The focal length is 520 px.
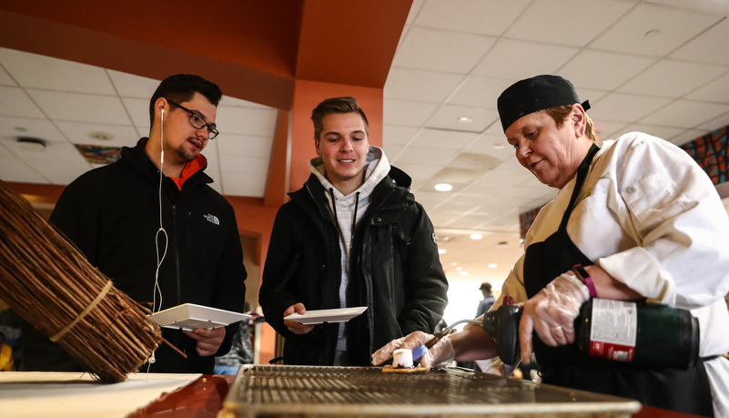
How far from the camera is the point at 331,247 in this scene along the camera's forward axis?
1.80 metres

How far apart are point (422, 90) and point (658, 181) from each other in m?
3.46

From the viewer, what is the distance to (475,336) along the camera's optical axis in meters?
1.27

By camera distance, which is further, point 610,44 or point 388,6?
point 610,44

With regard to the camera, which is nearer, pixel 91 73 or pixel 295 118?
pixel 295 118

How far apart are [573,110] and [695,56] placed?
329 centimetres

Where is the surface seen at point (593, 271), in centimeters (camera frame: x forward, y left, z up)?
(98, -43, -12)

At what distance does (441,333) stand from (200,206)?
1083 mm

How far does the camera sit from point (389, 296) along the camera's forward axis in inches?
68.2

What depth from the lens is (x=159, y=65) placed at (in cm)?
324

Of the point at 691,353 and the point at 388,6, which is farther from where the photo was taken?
the point at 388,6

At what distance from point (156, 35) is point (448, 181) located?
15.1 feet

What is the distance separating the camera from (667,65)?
404 centimetres

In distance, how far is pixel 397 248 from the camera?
1.86 m

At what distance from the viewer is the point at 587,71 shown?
13.4ft

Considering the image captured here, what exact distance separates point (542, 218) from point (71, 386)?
1.21 meters

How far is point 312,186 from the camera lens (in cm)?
193

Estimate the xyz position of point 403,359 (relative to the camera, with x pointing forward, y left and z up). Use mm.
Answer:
(1054, -79, -305)

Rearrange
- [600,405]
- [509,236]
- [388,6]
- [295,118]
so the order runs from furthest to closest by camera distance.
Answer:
1. [509,236]
2. [295,118]
3. [388,6]
4. [600,405]

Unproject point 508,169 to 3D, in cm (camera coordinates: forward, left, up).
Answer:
(645, -179, 49)

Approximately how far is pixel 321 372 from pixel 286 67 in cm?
261

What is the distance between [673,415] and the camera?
67cm

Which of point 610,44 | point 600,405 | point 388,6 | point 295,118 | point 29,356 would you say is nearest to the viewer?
point 600,405
